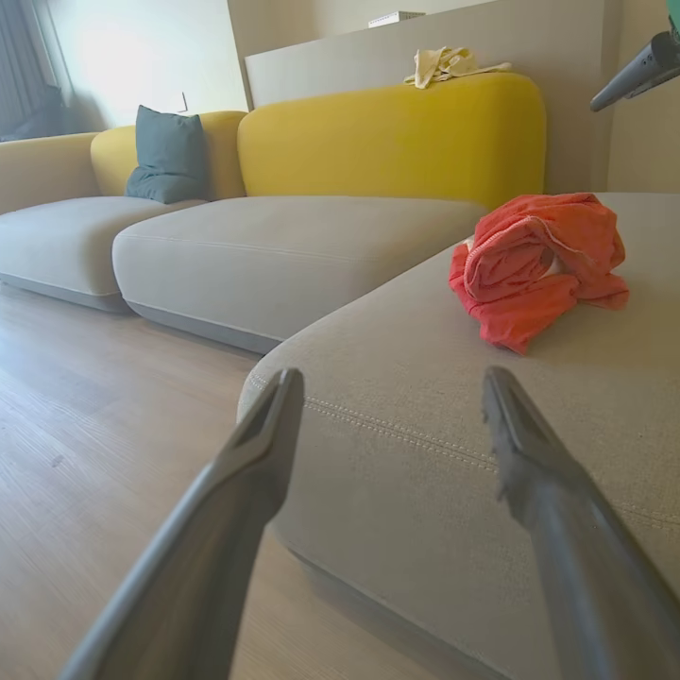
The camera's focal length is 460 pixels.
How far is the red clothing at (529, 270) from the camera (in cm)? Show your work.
Physical size ≈ 18.0 cm
Edge pixels: (462, 302), (617, 231)
Size in pixels = √((617 - 462)² + (302 - 231)²) = 170 px
Depth = focal length × physical size / size in pixels = 460 × 18.0 / 170 = 48.7 cm
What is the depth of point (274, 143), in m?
1.609
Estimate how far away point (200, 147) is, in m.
1.689
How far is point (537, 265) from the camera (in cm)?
46.1
